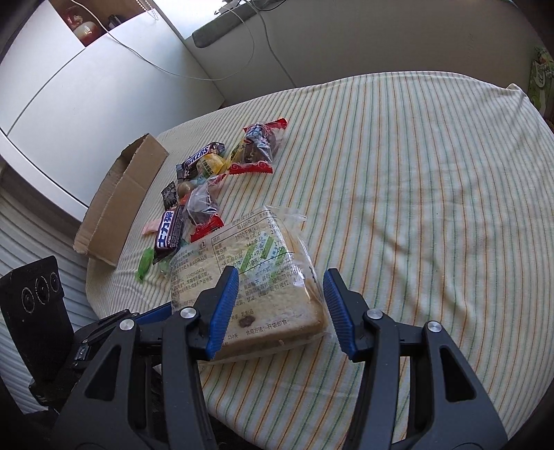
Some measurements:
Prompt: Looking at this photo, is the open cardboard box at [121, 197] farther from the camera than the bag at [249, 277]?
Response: yep

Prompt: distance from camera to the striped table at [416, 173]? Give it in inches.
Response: ~5.6 in

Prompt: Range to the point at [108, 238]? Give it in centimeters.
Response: ~25.7 cm

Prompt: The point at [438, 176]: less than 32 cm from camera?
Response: yep

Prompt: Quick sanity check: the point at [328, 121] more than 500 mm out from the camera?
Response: nope

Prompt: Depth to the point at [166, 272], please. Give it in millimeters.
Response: ~202 mm

